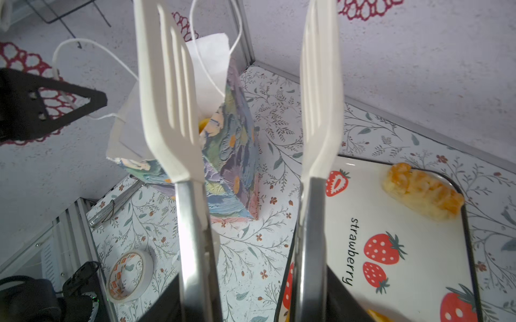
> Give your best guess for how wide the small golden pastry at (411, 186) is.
7 centimeters
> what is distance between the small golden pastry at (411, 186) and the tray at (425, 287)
15 centimeters
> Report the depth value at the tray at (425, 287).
28 centimeters
